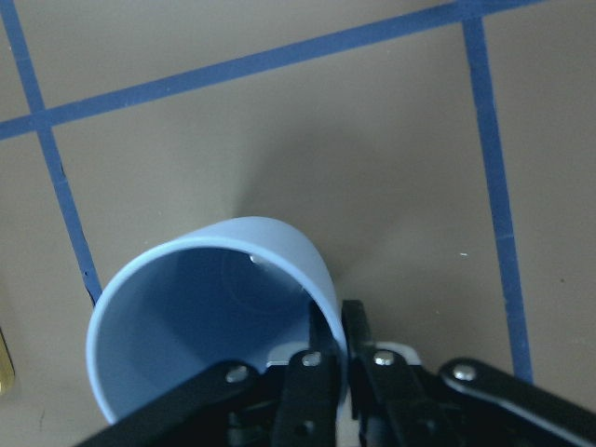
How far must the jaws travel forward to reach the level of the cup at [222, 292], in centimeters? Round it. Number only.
8

